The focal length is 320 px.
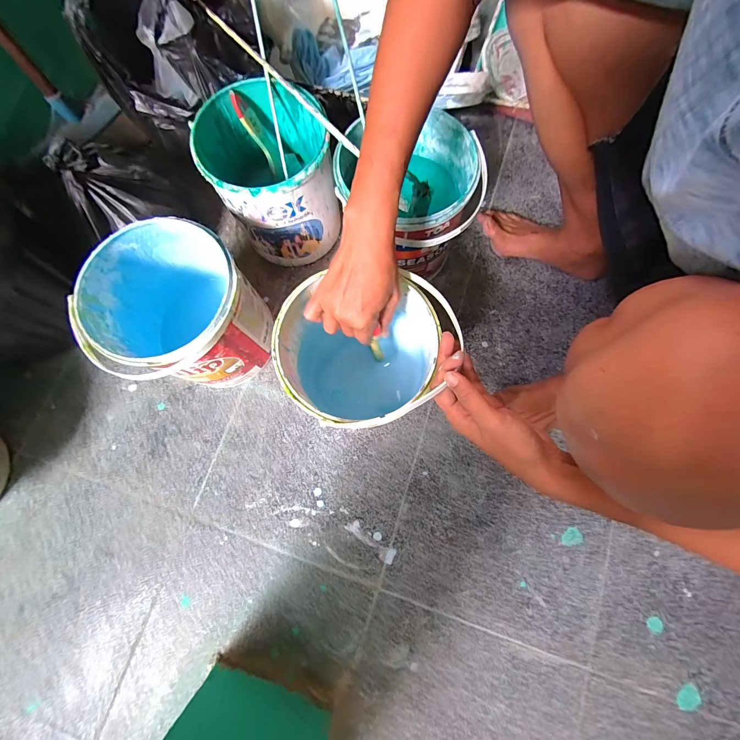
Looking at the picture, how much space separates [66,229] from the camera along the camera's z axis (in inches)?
18.99

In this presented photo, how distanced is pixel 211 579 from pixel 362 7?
1.11 meters

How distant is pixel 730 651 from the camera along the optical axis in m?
0.45

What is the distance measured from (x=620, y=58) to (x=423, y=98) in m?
0.16

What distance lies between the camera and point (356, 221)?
0.29 m

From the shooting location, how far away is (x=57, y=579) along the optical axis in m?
0.48

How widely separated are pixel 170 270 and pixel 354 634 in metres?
0.59

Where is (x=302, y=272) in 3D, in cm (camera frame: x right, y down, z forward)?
(-12.3, -17.8, 58.8)

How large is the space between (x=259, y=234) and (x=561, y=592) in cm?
69.0

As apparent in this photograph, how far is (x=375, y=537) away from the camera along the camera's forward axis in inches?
19.05

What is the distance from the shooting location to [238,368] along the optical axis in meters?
0.47

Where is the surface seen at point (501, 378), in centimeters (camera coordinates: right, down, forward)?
(21.5, 1.4, 52.9)

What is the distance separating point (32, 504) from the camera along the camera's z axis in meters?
0.50

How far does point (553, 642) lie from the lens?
1.477 feet

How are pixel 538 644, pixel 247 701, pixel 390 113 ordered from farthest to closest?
pixel 538 644
pixel 247 701
pixel 390 113

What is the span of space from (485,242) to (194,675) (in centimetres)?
80.3

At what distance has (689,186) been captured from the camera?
18.0 centimetres

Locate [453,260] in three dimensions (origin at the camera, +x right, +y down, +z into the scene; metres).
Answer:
(0.148, -0.195, 0.573)

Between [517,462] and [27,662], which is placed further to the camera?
[27,662]

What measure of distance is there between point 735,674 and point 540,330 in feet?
1.77

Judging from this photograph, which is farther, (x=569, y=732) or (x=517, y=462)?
(x=569, y=732)

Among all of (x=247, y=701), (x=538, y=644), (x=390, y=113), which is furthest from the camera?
(x=538, y=644)

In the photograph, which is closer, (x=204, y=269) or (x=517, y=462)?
(x=517, y=462)
